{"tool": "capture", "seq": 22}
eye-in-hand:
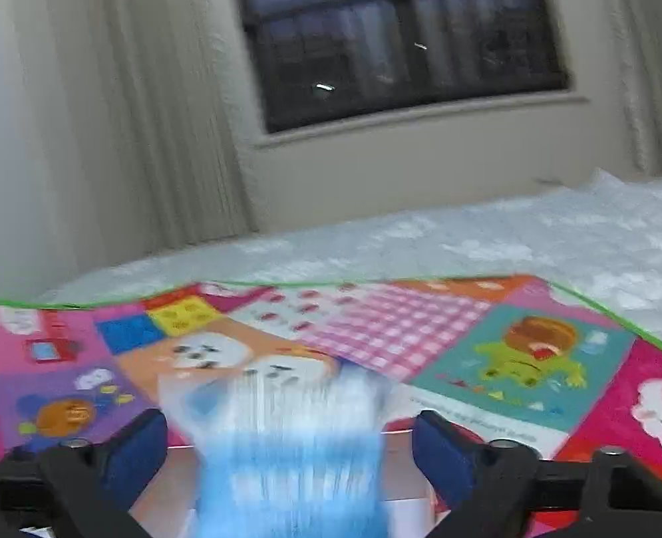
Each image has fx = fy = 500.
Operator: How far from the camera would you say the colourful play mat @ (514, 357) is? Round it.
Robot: approx. 50 cm
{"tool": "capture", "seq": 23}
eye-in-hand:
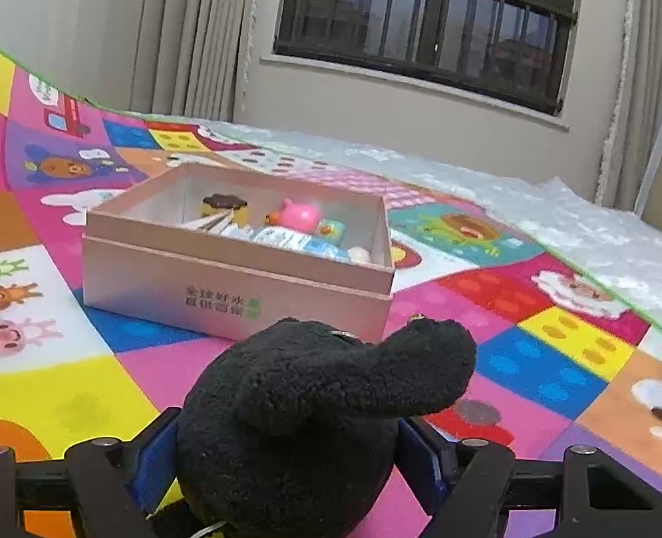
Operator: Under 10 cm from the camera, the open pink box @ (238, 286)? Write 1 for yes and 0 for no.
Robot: 0
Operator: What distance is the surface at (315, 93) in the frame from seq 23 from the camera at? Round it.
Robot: approx. 215 cm
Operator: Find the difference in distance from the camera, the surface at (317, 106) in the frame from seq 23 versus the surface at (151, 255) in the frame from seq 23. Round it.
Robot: approx. 188 cm
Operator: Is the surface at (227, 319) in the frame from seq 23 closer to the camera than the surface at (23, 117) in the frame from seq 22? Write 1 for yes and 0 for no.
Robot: 1
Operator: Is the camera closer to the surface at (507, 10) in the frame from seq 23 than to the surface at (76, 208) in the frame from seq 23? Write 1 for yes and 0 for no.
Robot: 0
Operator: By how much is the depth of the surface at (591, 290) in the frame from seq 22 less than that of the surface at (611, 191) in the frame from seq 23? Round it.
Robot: 145 cm
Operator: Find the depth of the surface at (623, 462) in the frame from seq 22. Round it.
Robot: approx. 8 cm
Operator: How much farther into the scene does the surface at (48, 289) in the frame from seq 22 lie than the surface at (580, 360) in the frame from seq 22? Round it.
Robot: approx. 87 cm
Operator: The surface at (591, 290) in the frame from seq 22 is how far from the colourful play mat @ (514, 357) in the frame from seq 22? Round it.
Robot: approx. 20 cm
